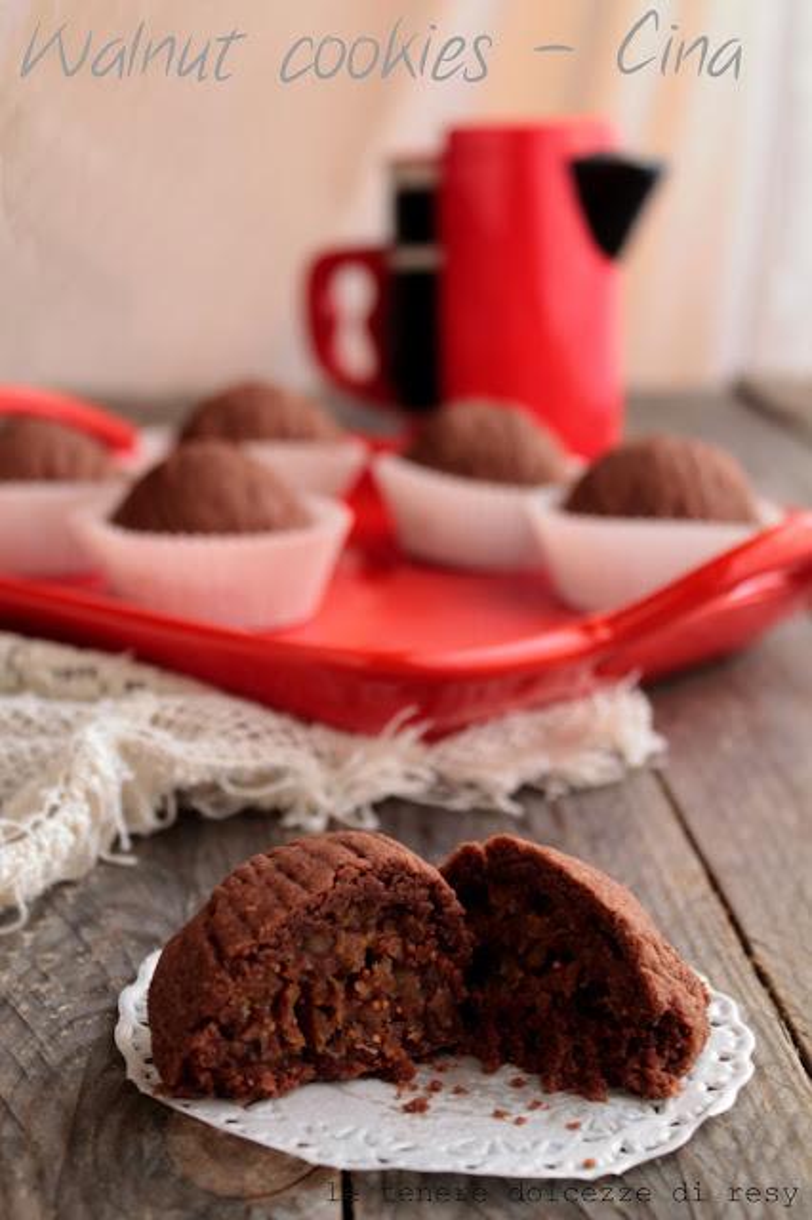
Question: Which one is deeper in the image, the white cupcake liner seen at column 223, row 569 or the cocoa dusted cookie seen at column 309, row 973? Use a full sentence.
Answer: Of the cocoa dusted cookie seen at column 309, row 973 and the white cupcake liner seen at column 223, row 569, the more remote from the camera is the white cupcake liner.

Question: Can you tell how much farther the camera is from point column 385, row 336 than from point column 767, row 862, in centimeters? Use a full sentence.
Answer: Along the optical axis, point column 385, row 336 is offset behind point column 767, row 862 by 29.1 centimetres.

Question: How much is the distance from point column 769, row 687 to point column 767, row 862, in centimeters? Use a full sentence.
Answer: The real-world distance between point column 769, row 687 and point column 767, row 862 is approximately 9.2 centimetres.

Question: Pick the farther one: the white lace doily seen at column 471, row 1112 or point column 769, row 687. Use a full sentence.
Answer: In this photo, of the white lace doily seen at column 471, row 1112 and point column 769, row 687, the more distant one is point column 769, row 687.

